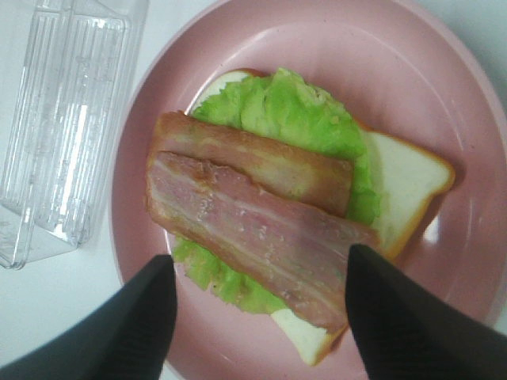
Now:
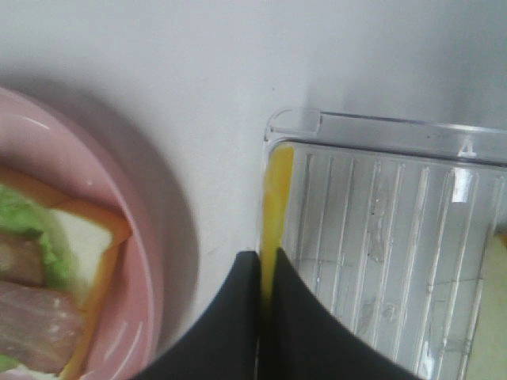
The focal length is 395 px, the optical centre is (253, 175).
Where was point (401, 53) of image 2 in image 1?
out of view
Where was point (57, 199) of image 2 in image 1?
[373, 127]
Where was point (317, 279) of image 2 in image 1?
out of view
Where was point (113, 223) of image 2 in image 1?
[447, 162]
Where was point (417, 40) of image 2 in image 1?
out of view
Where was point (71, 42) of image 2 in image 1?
out of view
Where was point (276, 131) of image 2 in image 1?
out of view
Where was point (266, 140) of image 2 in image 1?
out of view
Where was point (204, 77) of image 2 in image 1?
out of view
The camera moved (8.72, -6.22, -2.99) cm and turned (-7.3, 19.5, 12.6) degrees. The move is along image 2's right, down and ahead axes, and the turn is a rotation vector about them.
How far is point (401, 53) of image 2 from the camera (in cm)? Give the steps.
Same point in image 1: out of view, so can't triangulate
Depth ≈ 18.7 cm
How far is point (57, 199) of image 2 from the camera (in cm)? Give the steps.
Same point in image 1: (373, 127)
Lens distortion: small
Without the rotation = (373, 127) rotated by (7.3, -19.5, -12.6) degrees = (219, 67)
Parallax in x = 219 - 57 = 162 px
Pixels from centre = 219 - 253 = -34 px
Depth = (focal length * move right - pixels from centre * move ahead) / parallax = (395 * 8.72 - (-34) * (-2.99)) / 162 = (3444.4 - 101.66) / 162 = 3342.74 / 162 = 20.6 cm
